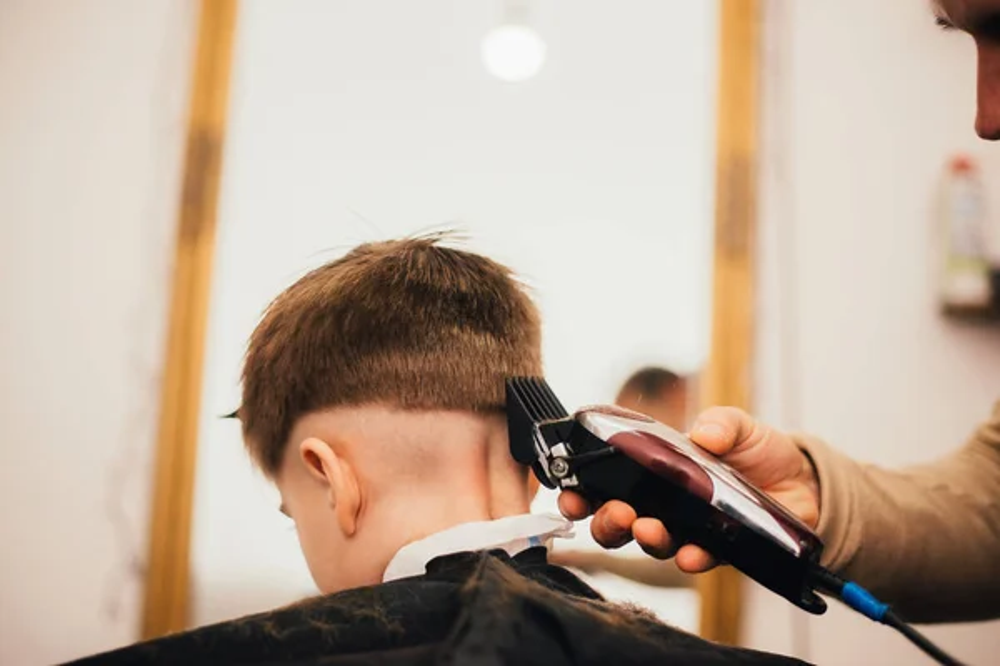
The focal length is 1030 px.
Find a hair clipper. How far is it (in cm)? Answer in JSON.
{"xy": [664, 485], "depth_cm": 51.0}
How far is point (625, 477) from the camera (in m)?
0.52
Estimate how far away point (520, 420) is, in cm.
55.7
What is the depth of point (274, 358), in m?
0.62
